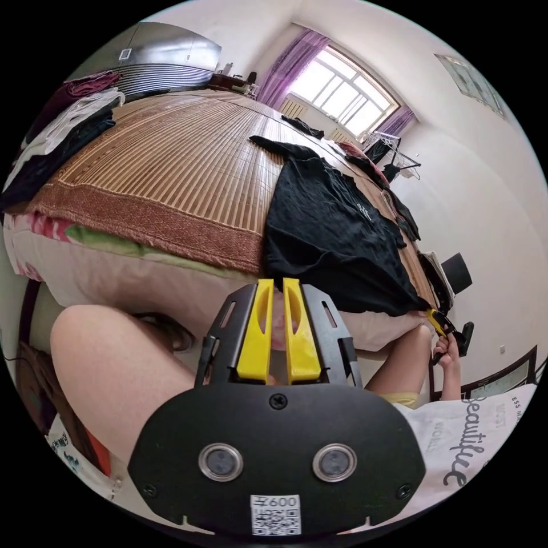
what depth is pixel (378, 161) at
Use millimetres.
2851 mm.
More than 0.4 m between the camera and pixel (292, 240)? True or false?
False.
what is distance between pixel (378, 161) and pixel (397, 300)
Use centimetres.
435.0 cm.
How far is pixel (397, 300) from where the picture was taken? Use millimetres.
480 mm.
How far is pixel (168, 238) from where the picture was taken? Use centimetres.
18.7 cm.
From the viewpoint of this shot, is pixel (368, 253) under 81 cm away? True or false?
True.
